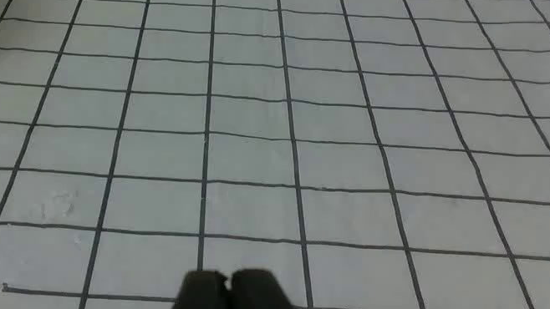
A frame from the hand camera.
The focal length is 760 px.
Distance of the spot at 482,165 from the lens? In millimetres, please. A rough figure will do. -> Around 415 mm.
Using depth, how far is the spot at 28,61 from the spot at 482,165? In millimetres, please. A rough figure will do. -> 270 mm or so.
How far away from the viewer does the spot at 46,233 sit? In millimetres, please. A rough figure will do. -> 335 mm, roughly.
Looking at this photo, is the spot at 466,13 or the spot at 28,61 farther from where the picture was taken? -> The farther one is the spot at 466,13.
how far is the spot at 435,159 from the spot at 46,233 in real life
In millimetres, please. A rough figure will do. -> Around 206 mm.
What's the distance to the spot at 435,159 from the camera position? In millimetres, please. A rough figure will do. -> That's 414 mm.
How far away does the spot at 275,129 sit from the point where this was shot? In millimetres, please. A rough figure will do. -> 421 mm or so.
